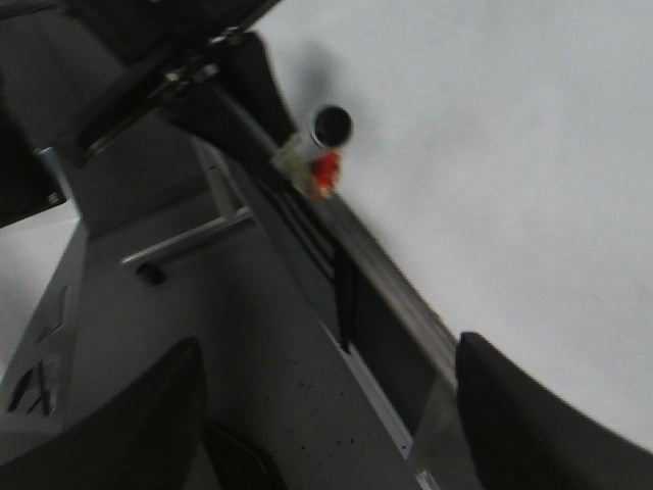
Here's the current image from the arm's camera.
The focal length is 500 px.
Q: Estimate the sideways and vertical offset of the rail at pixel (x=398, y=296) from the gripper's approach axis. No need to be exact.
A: Right: 4 centimeters; down: 6 centimeters
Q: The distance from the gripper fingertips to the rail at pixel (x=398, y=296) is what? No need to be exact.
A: About 16 centimeters
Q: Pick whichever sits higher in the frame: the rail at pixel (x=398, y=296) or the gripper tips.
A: The rail at pixel (x=398, y=296)
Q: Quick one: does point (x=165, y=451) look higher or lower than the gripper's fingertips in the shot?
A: Lower
